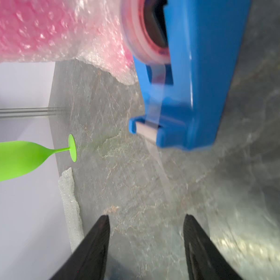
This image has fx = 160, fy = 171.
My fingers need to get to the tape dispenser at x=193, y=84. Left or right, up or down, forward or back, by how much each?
Right by 0.025 meters, up by 0.074 meters, forward by 0.023 meters
